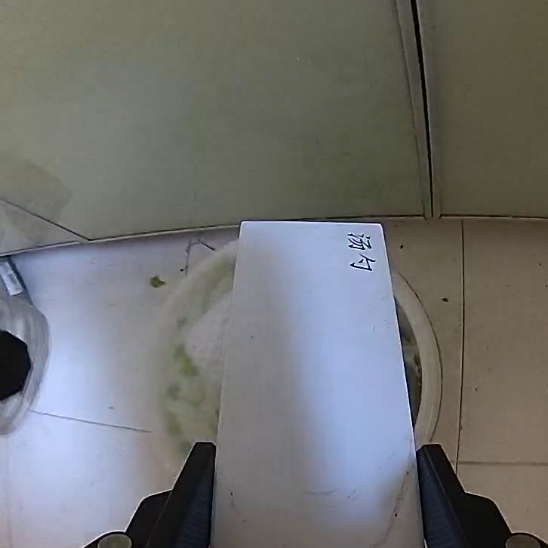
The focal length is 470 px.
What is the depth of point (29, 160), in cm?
25.1
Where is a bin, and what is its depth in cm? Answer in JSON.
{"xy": [191, 357], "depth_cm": 43.8}
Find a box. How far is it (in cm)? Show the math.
Position in the image: (318, 485)
Endpoints: (214, 489), (416, 485)
Apparent size = √((416 − 214)² + (489 − 485)²) = 202 px
Actual size ≈ 4.7 cm
Distance from the camera = focal length × actual size / apparent size = 470 × 4.7 / 202 = 10.9 cm
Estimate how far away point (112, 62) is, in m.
0.165
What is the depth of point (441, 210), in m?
0.330
